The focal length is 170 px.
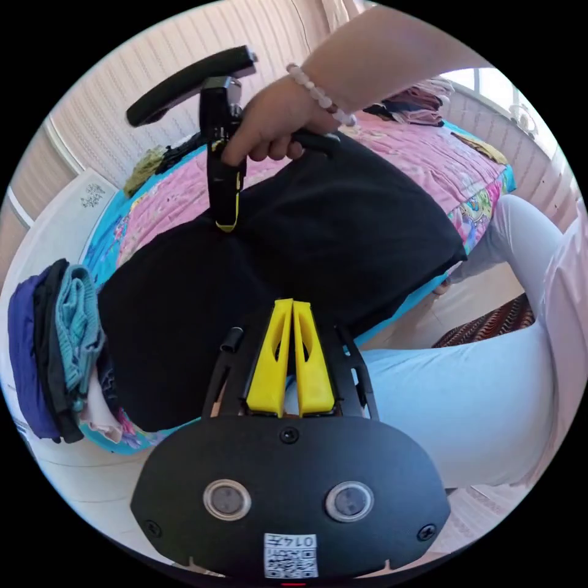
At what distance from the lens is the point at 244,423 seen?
0.048 m
